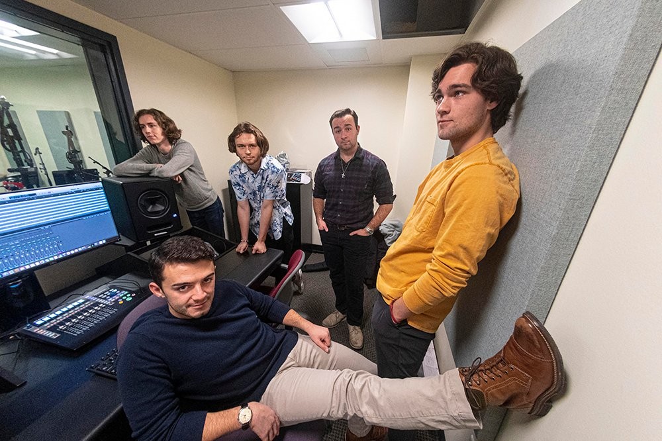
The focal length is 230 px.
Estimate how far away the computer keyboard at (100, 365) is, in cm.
83.8
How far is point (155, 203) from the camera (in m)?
1.508
